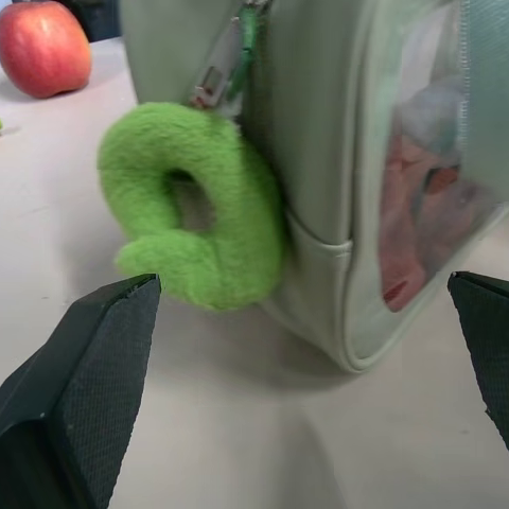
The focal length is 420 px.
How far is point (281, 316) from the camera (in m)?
0.156
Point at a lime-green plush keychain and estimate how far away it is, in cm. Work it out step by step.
Position in the image: (220, 267)
Endpoints: (173, 103), (213, 309)
Size in the image = √((213 - 173)² + (309 - 103)²) = 210 px
Real size ≈ 5.9 cm
Depth = focal length · real size / size in the image = 420 · 5.9 / 210 = 11.8 cm
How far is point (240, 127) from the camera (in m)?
0.116
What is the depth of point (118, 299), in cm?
8.0
